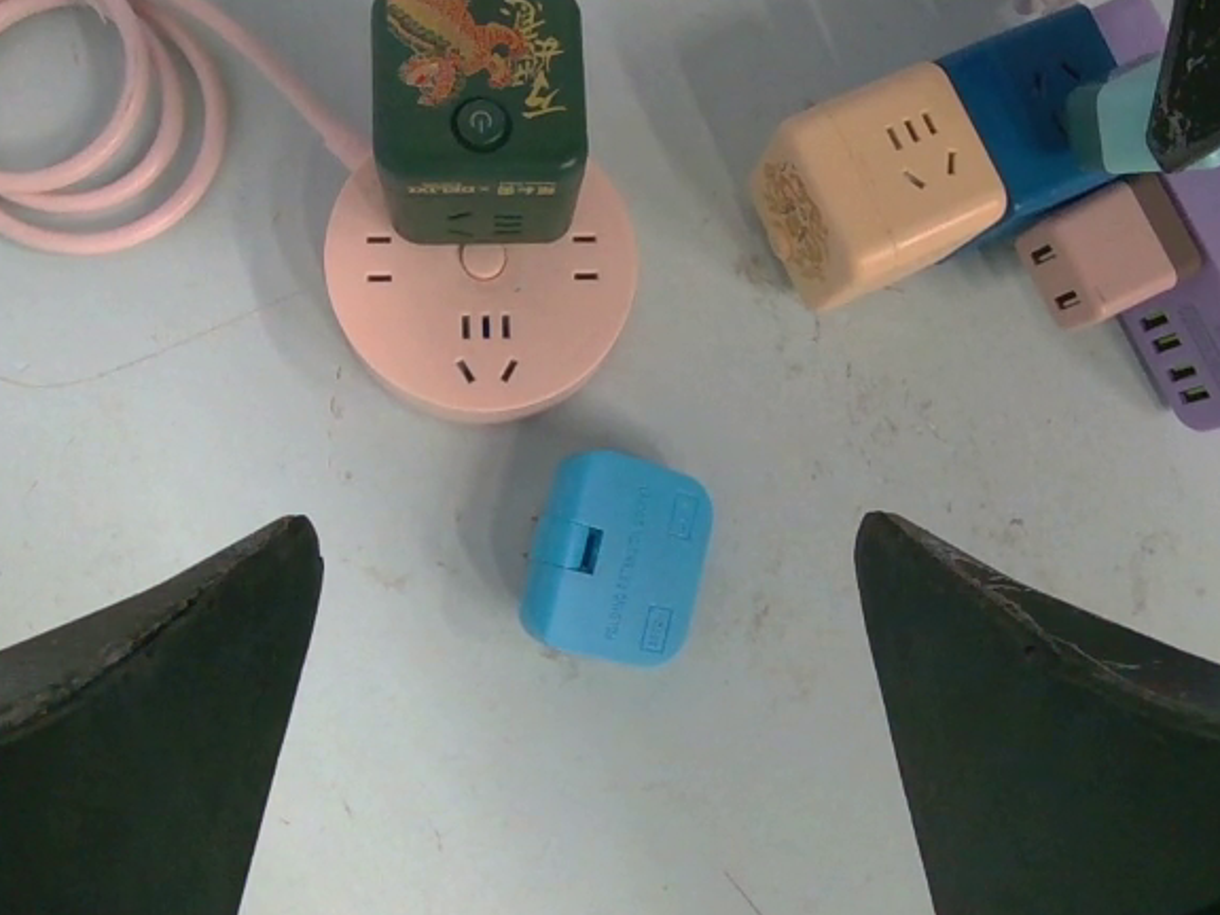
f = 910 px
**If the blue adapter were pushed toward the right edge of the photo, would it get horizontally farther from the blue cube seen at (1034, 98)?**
no

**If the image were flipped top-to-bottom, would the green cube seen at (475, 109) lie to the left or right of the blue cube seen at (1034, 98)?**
left

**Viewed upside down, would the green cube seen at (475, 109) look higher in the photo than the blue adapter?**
no

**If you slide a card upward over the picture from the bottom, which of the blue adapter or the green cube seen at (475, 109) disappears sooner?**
the blue adapter

